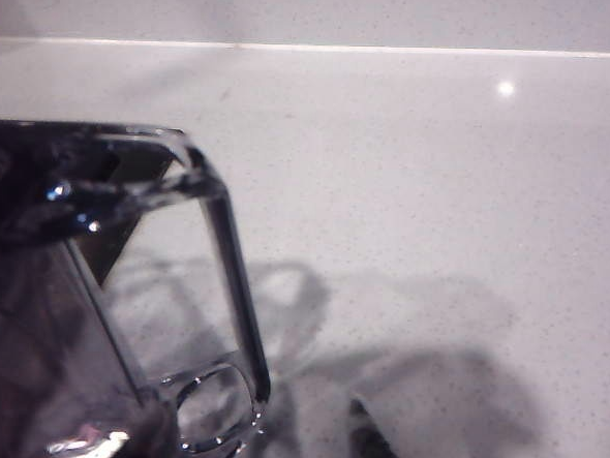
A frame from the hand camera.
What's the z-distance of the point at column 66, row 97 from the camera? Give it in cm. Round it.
29
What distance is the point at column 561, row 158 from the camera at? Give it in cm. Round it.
23
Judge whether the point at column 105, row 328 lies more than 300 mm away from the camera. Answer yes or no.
no
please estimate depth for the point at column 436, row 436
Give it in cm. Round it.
14
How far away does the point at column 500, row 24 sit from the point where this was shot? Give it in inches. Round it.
12
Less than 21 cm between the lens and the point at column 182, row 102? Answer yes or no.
no
